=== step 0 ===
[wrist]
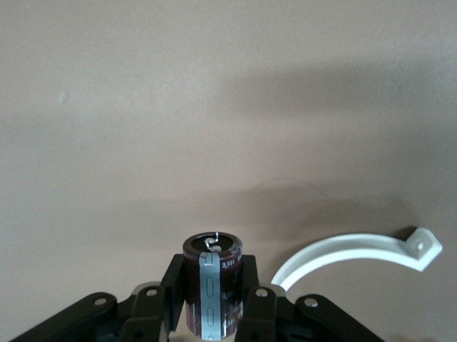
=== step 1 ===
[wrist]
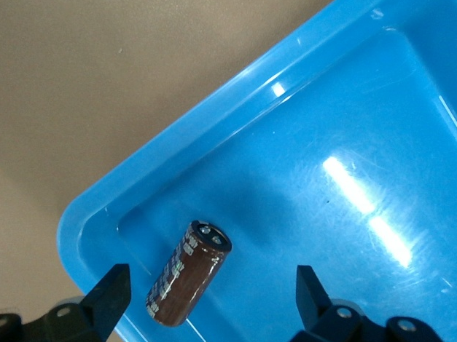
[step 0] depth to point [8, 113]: 0.244 m
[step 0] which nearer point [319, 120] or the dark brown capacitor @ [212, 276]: the dark brown capacitor @ [212, 276]
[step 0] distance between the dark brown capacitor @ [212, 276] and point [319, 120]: 0.144 m
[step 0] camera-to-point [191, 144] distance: 0.232 m
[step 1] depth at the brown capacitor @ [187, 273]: 0.160 m
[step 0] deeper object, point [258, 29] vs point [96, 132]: point [96, 132]
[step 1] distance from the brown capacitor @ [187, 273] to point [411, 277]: 0.145 m
